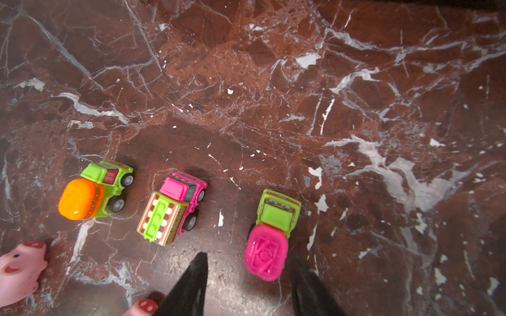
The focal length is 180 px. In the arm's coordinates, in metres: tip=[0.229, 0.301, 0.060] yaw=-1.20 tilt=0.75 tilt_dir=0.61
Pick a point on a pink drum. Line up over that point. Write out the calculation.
Pink drum: pixel (269, 235)
Going straight down, the gripper lands at: (251, 252)
Gap right in the image ≈ 0.013 m
Gap up in the image ≈ 0.010 m
Image right, in the arm's axes = (cos(yaw), sin(yaw)) = (cos(-1.20), sin(-1.20)) = (0.362, -0.932)
Image up, in the arm's axes = (-sin(yaw), cos(yaw)) = (0.932, 0.362)
Move = gap right · image right + gap up · image up = 0.013 · (0.362, -0.932) + 0.010 · (0.932, 0.362) = (0.014, -0.008) m
New position = tip + move = (0.229, 0.301) + (0.014, -0.008) = (0.243, 0.293) m
Distance to move = √(0.014² + (-0.008)²) = 0.016 m
Lined up before the move (within 0.02 m)? 0.016 < 0.02, so yes
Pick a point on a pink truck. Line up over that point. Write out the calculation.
Pink truck: pixel (172, 208)
Going straight down, the gripper lands at: (251, 252)
Gap right in the image ≈ -0.056 m
Gap up in the image ≈ 0.026 m
Image right, in the arm's axes = (cos(yaw), sin(yaw)) = (cos(-1.20), sin(-1.20)) = (0.362, -0.932)
Image up, in the arm's axes = (-sin(yaw), cos(yaw)) = (0.932, 0.362)
Move = gap right · image right + gap up · image up = -0.056 · (0.362, -0.932) + 0.026 · (0.932, 0.362) = (0.004, 0.062) m
New position = tip + move = (0.229, 0.301) + (0.004, 0.062) = (0.233, 0.363) m
Distance to move = √(0.004² + 0.062²) = 0.062 m
Lined up before the move (within 0.02 m)? 0.062 ≥ 0.02, so no
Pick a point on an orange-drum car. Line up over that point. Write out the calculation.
Orange-drum car: pixel (93, 191)
Going straight down, the gripper lands at: (251, 252)
Gap right in the image ≈ -0.131 m
Gap up in the image ≈ 0.039 m
Image right, in the arm's axes = (cos(yaw), sin(yaw)) = (cos(-1.20), sin(-1.20)) = (0.362, -0.932)
Image up, in the arm's axes = (-sin(yaw), cos(yaw)) = (0.932, 0.362)
Move = gap right · image right + gap up · image up = -0.131 · (0.362, -0.932) + 0.039 · (0.932, 0.362) = (-0.011, 0.136) m
New position = tip + move = (0.229, 0.301) + (-0.011, 0.136) = (0.218, 0.437) m
Distance to move = √((-0.011)² + 0.136²) = 0.136 m
Lined up before the move (within 0.02 m)? 0.136 ≥ 0.02, so no
